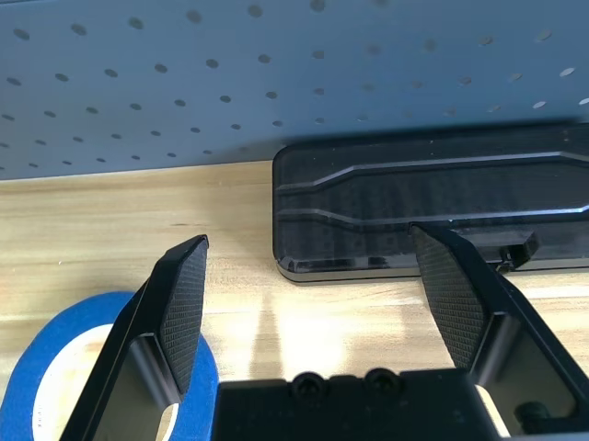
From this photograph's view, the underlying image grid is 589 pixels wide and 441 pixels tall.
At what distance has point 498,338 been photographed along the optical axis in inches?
3.12

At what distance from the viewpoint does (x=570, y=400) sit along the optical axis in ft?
0.204
